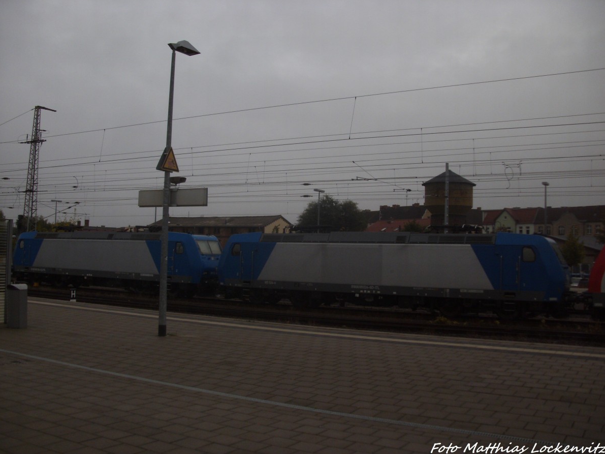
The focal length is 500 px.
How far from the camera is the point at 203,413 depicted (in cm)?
565

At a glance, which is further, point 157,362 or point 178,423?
point 157,362

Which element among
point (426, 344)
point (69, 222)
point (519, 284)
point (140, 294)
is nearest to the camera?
point (426, 344)

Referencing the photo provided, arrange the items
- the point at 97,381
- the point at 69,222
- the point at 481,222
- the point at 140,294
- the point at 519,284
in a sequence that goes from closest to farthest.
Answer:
the point at 97,381 < the point at 519,284 < the point at 140,294 < the point at 69,222 < the point at 481,222

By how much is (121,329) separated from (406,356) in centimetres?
644

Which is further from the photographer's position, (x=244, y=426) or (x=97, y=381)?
(x=97, y=381)

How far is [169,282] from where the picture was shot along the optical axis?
74.7 feet

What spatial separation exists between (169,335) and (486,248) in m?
10.4

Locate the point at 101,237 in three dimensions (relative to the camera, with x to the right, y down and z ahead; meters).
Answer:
(-10.08, 0.51, 24.96)

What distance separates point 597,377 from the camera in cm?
728

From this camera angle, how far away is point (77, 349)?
29.5 feet

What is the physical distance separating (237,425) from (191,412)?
711 mm

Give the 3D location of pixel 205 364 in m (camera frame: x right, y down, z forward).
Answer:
(-1.55, 2.22, 8.02)

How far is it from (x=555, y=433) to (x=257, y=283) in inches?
615

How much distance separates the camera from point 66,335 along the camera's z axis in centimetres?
1032

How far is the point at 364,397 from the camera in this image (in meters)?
6.30

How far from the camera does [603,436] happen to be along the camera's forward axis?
4936 millimetres

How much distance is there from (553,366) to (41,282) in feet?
91.0

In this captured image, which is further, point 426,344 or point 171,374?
point 426,344

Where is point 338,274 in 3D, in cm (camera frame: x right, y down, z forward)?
(133, 176, 1835)

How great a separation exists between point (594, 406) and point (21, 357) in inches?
327

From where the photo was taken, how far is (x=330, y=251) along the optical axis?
1855 centimetres

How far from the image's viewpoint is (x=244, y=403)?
6016 millimetres
